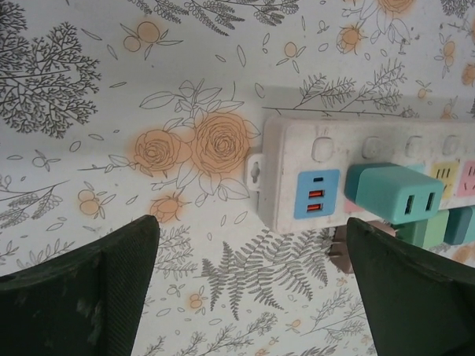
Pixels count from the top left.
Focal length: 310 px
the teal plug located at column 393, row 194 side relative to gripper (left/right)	right
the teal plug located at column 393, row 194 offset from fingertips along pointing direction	28 millimeters
